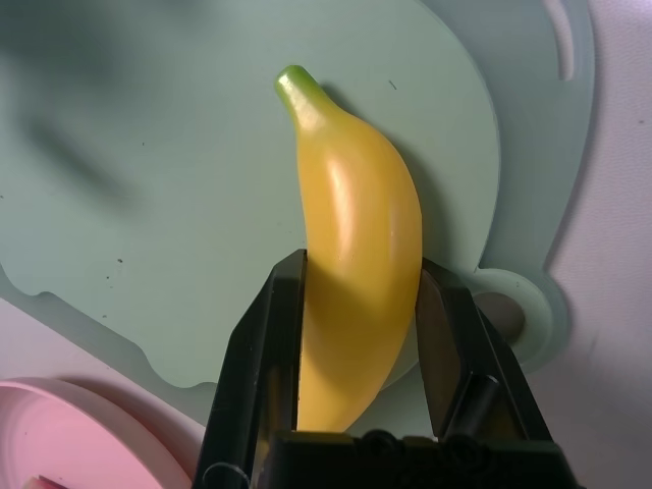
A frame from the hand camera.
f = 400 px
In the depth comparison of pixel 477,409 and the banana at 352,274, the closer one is pixel 477,409.
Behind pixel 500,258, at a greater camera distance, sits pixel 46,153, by 7 cm.
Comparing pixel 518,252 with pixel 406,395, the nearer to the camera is pixel 518,252.
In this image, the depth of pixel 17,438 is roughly 25 cm.
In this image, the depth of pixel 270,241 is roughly 16 cm.
